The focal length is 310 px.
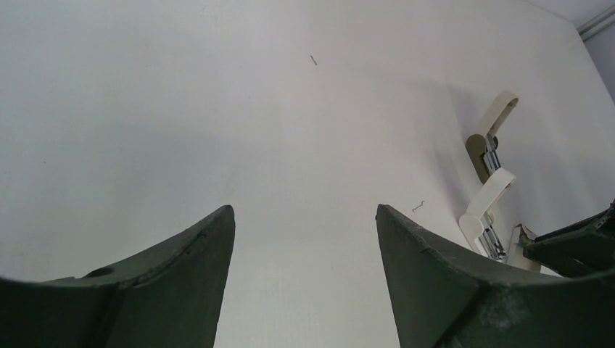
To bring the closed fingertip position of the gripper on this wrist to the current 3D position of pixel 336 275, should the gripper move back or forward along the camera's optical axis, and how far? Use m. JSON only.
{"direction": "forward", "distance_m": 0.107}

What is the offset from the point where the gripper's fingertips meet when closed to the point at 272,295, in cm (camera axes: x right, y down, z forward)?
(-2.6, 7.0, 8.1)

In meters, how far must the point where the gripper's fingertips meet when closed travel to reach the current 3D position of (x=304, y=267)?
0.113

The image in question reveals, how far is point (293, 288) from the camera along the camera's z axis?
23.8 cm

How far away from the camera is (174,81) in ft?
0.848

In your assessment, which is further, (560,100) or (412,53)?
(560,100)

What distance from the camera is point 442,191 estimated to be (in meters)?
0.343

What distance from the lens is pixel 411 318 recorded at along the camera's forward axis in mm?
101

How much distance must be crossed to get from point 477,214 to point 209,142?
26.7 centimetres

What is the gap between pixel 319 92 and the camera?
320 millimetres

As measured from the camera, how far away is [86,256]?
7.57 inches

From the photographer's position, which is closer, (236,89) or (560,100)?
(236,89)

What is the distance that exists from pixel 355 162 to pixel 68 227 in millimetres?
231

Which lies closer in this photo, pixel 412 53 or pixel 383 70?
pixel 383 70

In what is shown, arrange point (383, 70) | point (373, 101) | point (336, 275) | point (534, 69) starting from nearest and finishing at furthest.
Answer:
point (336, 275) < point (373, 101) < point (383, 70) < point (534, 69)

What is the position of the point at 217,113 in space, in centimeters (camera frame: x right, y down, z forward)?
(-7.8, -5.4, 26.5)

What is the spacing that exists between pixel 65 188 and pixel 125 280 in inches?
7.19

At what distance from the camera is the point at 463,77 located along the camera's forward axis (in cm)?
44.4

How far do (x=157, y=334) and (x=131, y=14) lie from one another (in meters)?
0.285

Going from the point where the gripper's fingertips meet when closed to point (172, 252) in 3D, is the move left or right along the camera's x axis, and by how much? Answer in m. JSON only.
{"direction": "left", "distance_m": 0.037}

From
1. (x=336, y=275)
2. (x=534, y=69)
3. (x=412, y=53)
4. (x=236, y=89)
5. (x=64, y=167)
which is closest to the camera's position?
(x=64, y=167)

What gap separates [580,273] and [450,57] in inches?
12.22

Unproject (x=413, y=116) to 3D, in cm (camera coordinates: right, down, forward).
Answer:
(12.1, -7.1, 36.8)

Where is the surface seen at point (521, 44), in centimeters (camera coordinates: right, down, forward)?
(38.6, -24.1, 56.5)

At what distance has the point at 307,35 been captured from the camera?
0.343 metres

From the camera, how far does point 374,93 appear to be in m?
0.354

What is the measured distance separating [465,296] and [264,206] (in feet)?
0.652
